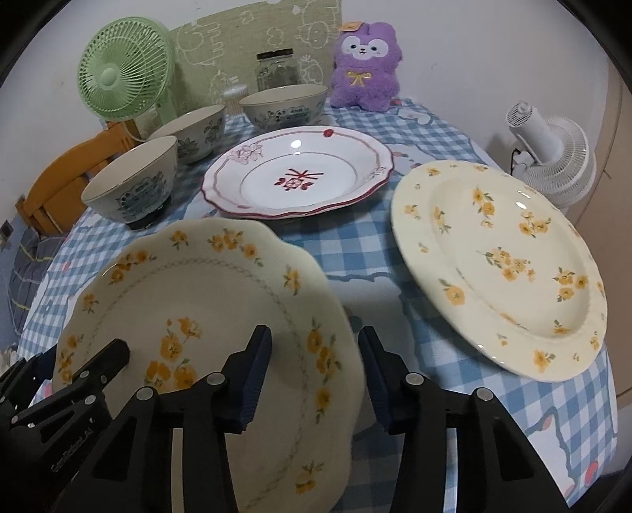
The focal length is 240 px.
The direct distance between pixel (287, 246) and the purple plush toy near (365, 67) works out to 42.1 centimeters.
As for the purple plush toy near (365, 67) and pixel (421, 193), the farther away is the purple plush toy near (365, 67).
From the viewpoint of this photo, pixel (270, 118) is 25.9 centimeters away.
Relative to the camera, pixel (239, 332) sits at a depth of 13.2 centimeters.
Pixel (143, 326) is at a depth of 13.8 centimeters.
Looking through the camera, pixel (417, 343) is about 12.6 centimeters away.
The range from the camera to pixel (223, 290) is 14.5 centimeters.
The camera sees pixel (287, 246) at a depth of 13.3 centimeters.
